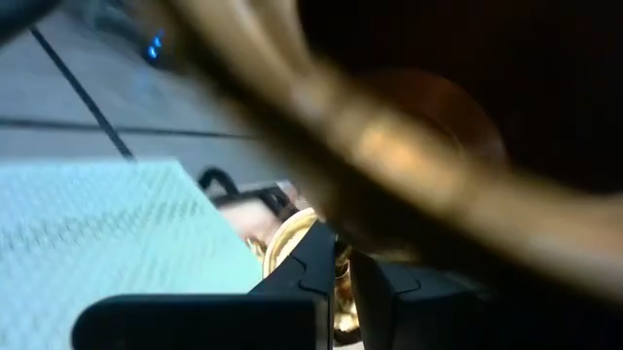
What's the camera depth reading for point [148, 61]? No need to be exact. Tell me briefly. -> About 10 feet from the camera.
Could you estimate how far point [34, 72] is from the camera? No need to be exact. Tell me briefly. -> The camera is 7 feet from point [34, 72].
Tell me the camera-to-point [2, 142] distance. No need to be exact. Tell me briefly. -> Looks like 5 feet.
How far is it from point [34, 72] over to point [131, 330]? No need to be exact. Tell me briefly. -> approx 9 feet
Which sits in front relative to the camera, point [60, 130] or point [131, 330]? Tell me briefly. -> Point [131, 330] is closer to the camera.
